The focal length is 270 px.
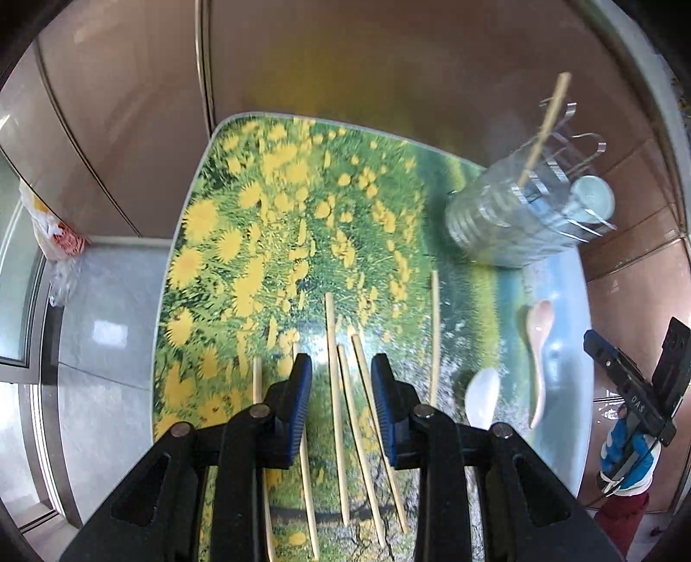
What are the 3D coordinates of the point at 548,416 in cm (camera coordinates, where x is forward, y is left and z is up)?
(23.1, -26.2, -15.9)

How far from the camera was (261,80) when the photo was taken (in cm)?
20.2

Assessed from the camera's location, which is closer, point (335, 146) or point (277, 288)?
point (277, 288)

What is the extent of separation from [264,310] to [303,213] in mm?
90

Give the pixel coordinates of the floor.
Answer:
(103, 328)

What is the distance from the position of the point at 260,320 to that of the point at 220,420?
82 mm

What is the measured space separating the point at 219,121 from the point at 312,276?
0.769 feet

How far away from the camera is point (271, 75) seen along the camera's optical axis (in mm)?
197

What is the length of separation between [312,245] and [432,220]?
12.7 centimetres

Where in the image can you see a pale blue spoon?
(592,198)

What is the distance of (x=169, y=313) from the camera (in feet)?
0.568

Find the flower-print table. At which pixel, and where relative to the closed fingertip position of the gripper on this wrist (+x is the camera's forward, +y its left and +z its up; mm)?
[267,224], offset (81, 62, 90)

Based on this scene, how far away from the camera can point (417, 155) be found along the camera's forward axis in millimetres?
279

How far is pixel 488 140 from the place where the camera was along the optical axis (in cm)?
26.3

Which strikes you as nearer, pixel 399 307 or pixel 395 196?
pixel 399 307

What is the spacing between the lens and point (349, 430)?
0.181 m

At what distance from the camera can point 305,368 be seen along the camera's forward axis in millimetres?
110

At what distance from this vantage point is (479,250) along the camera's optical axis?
0.734ft

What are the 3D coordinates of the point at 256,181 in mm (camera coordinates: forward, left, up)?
(220, 78, 100)

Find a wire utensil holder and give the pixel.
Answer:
(522, 211)
